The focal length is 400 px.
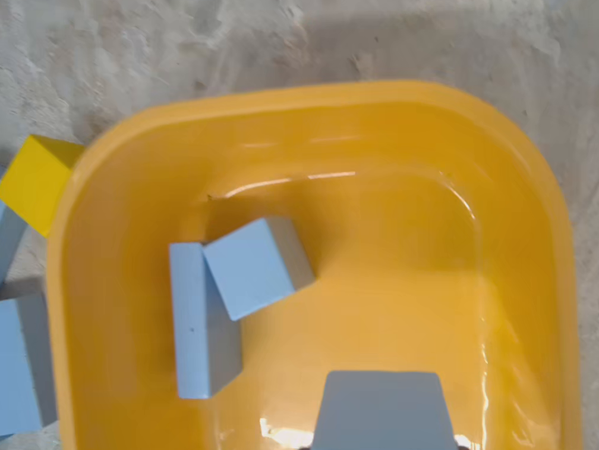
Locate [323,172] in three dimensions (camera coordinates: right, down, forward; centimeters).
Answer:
(1.2, -2.2, 18.3)

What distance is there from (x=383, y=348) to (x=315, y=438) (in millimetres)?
103

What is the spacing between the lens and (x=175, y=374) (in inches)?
7.46

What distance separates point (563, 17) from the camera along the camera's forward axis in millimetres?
153

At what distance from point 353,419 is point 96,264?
0.113 meters

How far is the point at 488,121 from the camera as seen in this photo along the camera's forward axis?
105mm

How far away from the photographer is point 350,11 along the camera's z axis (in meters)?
0.183

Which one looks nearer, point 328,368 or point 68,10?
point 328,368

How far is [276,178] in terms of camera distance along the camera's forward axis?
191 millimetres

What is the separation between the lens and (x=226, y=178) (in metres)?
0.192

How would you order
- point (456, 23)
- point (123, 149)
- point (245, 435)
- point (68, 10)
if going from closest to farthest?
point (123, 149) → point (456, 23) → point (245, 435) → point (68, 10)

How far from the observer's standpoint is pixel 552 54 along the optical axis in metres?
0.155

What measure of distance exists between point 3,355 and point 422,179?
218 mm

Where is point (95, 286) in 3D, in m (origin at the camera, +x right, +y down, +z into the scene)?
(-0.070, 0.021, 0.160)

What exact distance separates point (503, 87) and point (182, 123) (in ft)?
0.425

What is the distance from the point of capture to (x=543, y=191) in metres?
0.100

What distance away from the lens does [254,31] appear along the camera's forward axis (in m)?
0.197

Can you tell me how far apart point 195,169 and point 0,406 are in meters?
0.157

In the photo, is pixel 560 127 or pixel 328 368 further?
pixel 328 368

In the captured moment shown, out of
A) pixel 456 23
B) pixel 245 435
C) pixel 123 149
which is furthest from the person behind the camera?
pixel 245 435

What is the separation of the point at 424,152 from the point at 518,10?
7.3 cm

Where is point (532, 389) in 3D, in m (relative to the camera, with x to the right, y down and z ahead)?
(0.082, 0.054, 0.127)

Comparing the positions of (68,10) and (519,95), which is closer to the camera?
(519,95)
